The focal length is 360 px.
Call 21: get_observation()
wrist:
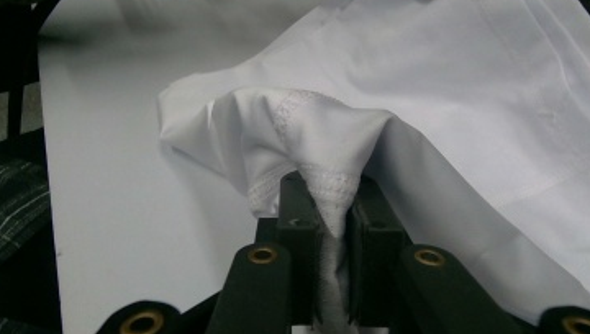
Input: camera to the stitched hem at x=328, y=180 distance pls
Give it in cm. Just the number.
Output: 9.0
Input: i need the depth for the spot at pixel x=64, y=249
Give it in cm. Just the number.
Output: 17.6
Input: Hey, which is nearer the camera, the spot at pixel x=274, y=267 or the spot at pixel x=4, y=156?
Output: spot at pixel x=274, y=267
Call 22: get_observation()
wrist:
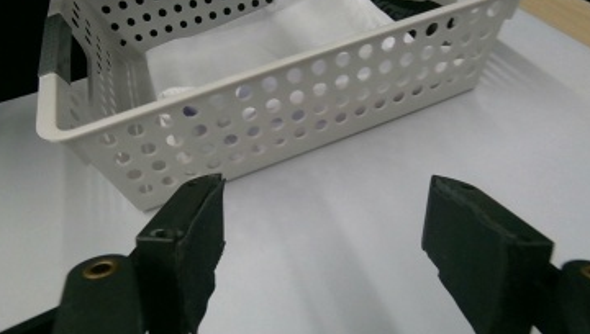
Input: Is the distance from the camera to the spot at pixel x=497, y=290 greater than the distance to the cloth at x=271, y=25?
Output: nope
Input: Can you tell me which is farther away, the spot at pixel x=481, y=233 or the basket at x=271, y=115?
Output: basket at x=271, y=115
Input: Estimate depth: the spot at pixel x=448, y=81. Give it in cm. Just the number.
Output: 26.1
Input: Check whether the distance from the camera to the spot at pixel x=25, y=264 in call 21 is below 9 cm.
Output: nope
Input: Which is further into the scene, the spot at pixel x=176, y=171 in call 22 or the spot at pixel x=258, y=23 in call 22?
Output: spot at pixel x=258, y=23 in call 22
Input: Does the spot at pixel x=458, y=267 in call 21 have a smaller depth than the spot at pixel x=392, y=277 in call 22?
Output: yep
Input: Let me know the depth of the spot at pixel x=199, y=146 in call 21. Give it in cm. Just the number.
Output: 19.2
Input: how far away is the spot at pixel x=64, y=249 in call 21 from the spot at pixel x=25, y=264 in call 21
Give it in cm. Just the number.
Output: 7.7
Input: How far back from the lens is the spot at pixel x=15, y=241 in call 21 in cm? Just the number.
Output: 22.9
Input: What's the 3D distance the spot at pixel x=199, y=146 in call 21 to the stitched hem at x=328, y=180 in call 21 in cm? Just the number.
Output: 11.9
